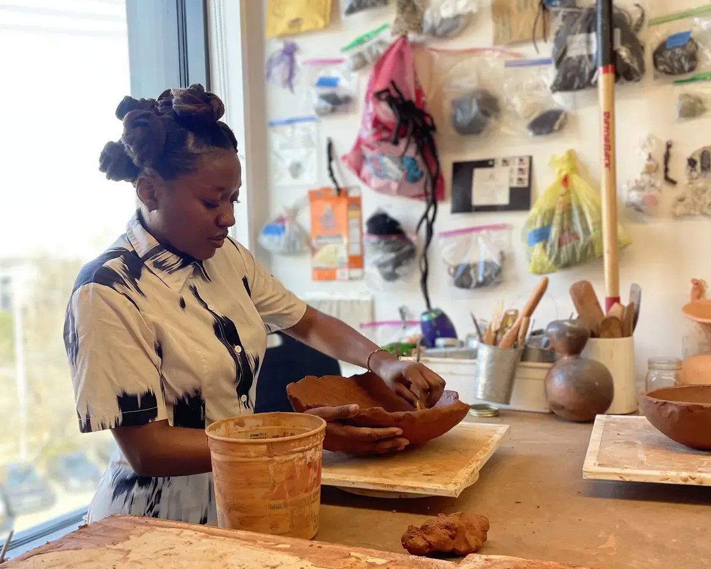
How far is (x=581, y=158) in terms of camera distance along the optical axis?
2.39 metres

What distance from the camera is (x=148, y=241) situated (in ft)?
4.58

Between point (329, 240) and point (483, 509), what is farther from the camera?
point (329, 240)

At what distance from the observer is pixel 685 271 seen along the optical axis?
2.25 meters

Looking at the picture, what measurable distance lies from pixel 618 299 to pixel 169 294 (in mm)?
1444

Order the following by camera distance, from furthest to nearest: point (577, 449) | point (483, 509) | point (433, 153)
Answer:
point (433, 153) > point (577, 449) > point (483, 509)

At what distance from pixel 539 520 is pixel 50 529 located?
71.7 inches

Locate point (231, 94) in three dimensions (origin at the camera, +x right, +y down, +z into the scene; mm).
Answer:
(-539, -823, 2904)

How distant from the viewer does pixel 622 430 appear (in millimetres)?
1402

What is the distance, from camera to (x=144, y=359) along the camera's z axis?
4.04 feet

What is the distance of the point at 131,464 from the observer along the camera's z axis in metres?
1.26

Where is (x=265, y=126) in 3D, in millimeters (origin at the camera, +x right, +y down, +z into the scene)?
(-402, -703, 2992)

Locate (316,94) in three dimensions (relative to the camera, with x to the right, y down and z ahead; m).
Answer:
(-0.17, -0.81, 2.85)

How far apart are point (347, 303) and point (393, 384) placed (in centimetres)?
134

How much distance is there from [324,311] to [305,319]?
3.51ft

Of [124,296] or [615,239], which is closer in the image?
[124,296]

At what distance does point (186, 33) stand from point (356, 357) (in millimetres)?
1818

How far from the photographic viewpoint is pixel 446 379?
208cm

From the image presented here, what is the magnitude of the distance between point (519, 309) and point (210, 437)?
1.74 m

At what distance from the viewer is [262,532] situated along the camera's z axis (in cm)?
91

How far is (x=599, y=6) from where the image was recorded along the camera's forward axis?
218 centimetres

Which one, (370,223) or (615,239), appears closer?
(615,239)

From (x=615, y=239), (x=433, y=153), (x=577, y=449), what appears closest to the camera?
(x=577, y=449)
